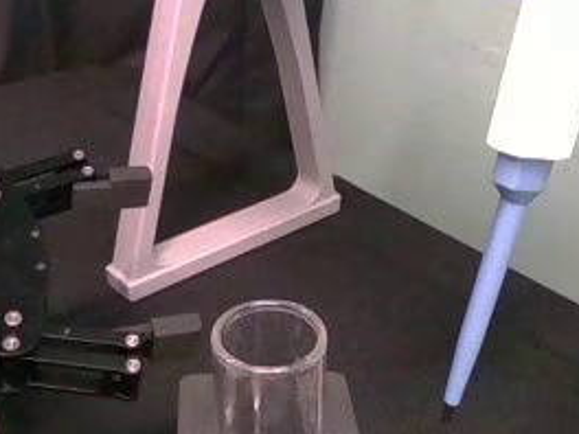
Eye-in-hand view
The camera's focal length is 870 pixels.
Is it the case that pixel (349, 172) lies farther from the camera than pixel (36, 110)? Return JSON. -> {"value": true}
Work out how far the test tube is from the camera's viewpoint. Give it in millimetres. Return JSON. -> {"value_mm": 131}
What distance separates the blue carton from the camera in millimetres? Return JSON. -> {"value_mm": null}
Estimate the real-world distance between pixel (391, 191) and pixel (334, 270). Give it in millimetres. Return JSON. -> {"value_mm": 519}
